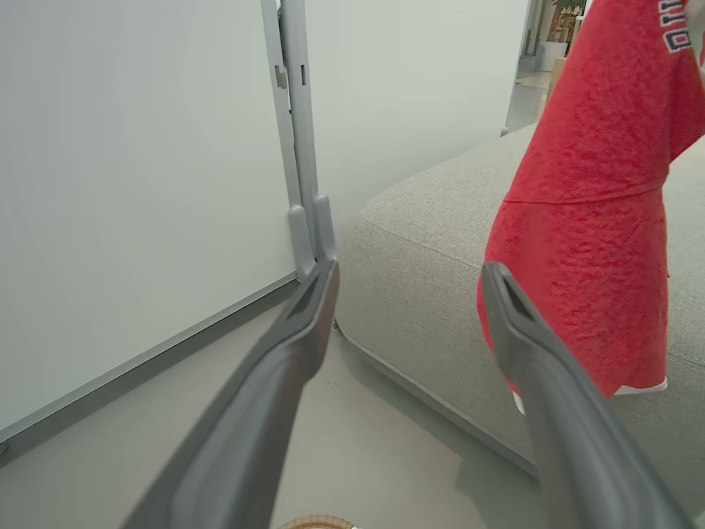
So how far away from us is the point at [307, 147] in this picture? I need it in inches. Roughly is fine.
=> 29 in
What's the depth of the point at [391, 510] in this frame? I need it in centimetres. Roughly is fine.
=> 50 cm
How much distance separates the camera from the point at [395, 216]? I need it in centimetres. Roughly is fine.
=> 51 cm
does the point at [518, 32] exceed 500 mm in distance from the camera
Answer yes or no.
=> yes
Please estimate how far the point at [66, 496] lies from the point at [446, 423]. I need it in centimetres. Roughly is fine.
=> 57 cm
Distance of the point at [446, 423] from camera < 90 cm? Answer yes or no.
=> yes
